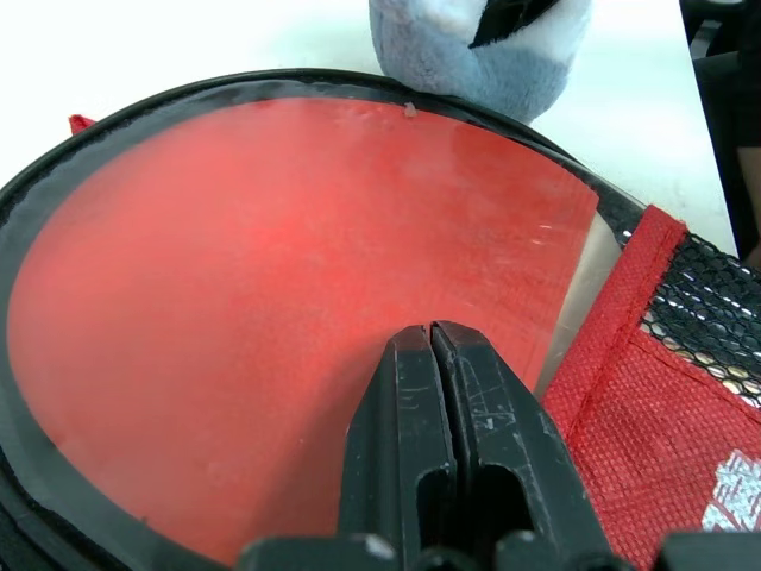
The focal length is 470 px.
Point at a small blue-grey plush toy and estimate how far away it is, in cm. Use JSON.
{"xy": [497, 54], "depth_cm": 15.8}
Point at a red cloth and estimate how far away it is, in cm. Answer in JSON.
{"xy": [648, 425], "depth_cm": 9.9}
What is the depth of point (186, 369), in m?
0.10
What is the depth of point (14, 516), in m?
0.08
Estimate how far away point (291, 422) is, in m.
0.10
